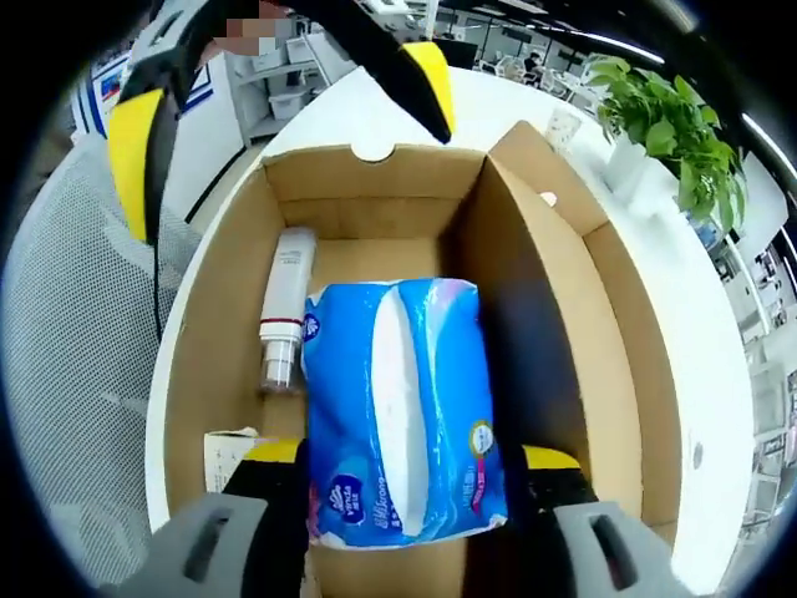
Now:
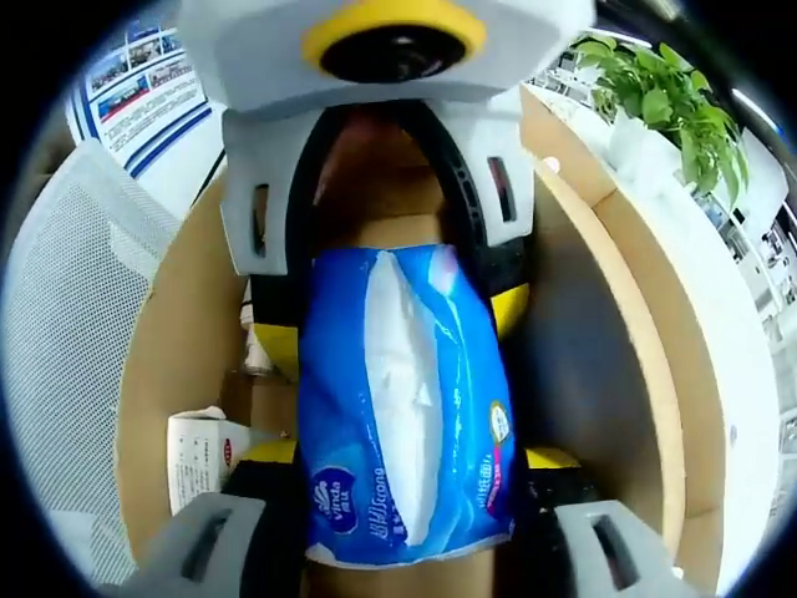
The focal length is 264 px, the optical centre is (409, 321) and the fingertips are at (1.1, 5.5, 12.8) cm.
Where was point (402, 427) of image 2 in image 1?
[401, 442]
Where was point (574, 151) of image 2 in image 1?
[570, 185]
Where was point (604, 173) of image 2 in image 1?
[596, 206]
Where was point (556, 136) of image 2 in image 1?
[554, 171]
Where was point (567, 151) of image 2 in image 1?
[563, 185]
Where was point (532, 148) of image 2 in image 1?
[530, 183]
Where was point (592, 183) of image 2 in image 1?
[584, 215]
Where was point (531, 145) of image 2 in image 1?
[529, 180]
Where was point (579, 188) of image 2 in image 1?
[572, 220]
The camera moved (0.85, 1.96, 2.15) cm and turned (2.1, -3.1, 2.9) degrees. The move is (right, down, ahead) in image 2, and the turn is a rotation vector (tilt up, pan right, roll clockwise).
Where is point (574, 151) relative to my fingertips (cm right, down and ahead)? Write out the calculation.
Same point in image 1: (570, 185)
Lens distortion: too large to triangulate
Depth ≈ 14.5 cm
Right of the camera ≈ 13.0 cm
Down from the camera ≈ -13.4 cm
From the fingertips = (right, down, depth) - fingertips = (13.0, -13.4, 14.5) - (1.1, 5.5, 12.8) = (11.9, -18.9, 1.7) cm
If I closed now, would that point be between the fingertips? no
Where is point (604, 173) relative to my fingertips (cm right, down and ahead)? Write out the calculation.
Same point in image 1: (596, 206)
Lens distortion: too large to triangulate
Depth ≈ 15.7 cm
Right of the camera ≈ 17.2 cm
Down from the camera ≈ -13.0 cm
From the fingertips = (right, down, depth) - fingertips = (17.2, -13.0, 15.7) - (1.1, 5.5, 12.8) = (16.1, -18.5, 2.9) cm
If I closed now, would that point be between the fingertips? no
